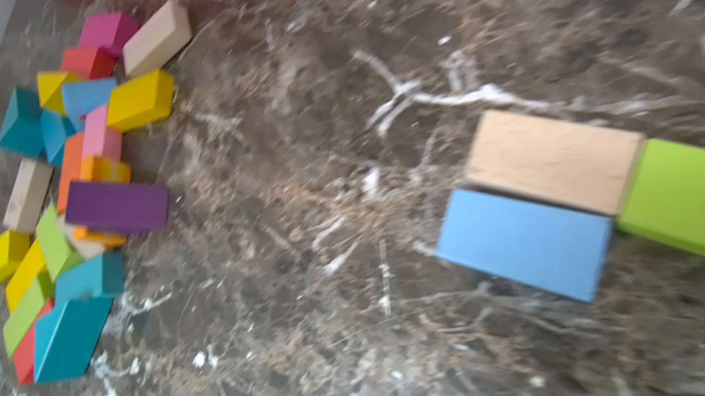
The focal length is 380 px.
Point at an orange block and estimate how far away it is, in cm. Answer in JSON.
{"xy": [72, 151], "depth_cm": 31.9}
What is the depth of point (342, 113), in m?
0.217
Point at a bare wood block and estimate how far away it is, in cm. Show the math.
Location: (546, 160)
Endpoints: (474, 142), (630, 175)
Span in the image = sqrt((630 - 474)^2 + (175 - 142)^2) = 159 px
Real span: about 5.9 cm
Depth = focal length * real span / span in the image = 380 * 5.9 / 159 = 14.1 cm
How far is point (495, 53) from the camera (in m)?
0.182
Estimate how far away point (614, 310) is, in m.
0.142
